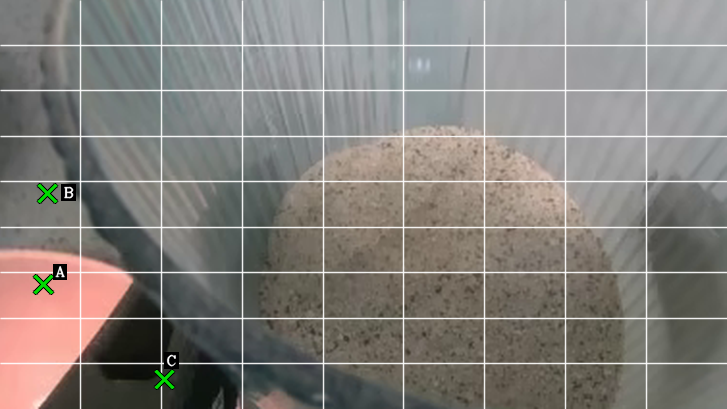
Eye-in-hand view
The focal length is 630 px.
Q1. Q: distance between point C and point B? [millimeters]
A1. 268

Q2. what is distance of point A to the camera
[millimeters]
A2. 231

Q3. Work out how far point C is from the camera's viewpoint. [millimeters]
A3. 80

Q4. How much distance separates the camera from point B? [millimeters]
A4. 314

